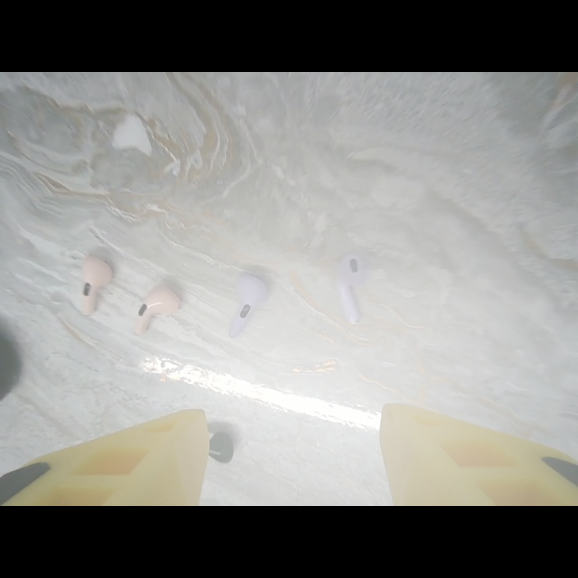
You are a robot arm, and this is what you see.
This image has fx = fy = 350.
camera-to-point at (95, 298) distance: 18.9 cm
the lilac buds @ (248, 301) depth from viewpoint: 17.2 cm
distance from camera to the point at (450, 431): 7.4 cm
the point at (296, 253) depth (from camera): 17.1 cm
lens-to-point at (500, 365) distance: 16.4 cm
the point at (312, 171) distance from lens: 16.5 cm
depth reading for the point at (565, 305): 15.6 cm
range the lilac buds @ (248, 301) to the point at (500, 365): 12.3 cm
